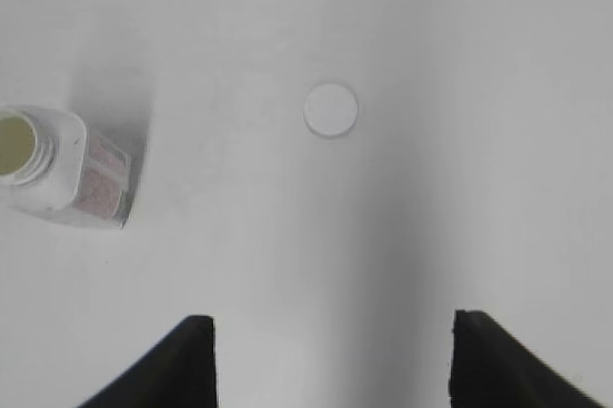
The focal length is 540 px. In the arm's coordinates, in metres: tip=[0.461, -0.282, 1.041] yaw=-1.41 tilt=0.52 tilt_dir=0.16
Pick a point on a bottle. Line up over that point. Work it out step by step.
Bottle: at (52, 169)
Going straight down, the gripper lands at: (330, 313)
Gap right in the image: about -0.143 m
Gap up in the image: about 0.079 m
Image right, in the arm's axes = (cos(yaw), sin(yaw)) = (cos(-1.41), sin(-1.41)) = (0.160, -0.987)
Image up, in the arm's axes = (-sin(yaw), cos(yaw)) = (0.987, 0.160)
Move = gap right * image right + gap up * image up = -0.143 * (0.160, -0.987) + 0.079 * (0.987, 0.160) = (0.055, 0.154) m
Goal = tip + move = (0.461, -0.282) + (0.055, 0.154) = (0.516, -0.128) m
Length of the move = sqrt(0.055^2 + 0.154^2) = 0.164 m
Lined up to begin with (within 0.02 m)? 0.164 >= 0.02, so no
